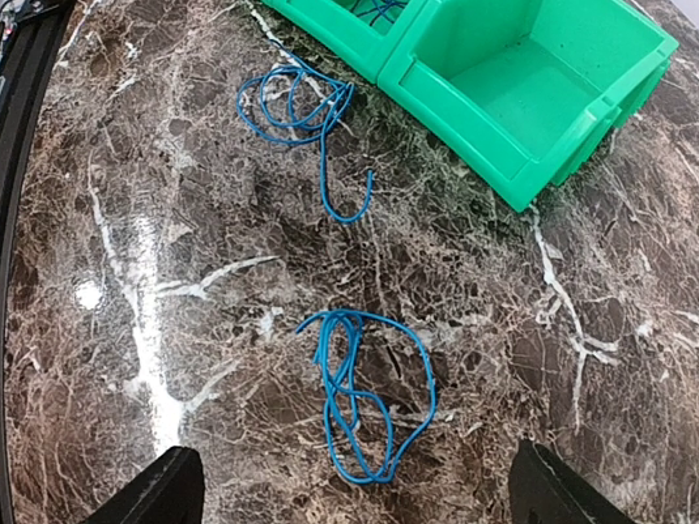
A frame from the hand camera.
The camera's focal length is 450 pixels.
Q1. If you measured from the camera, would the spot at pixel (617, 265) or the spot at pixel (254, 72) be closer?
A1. the spot at pixel (617, 265)

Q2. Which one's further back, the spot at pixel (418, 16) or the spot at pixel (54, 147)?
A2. the spot at pixel (54, 147)

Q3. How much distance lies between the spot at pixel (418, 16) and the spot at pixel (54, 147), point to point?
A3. 27.3 centimeters

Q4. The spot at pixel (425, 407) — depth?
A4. 20.9 centimeters

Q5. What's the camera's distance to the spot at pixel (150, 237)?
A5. 24.7 centimeters

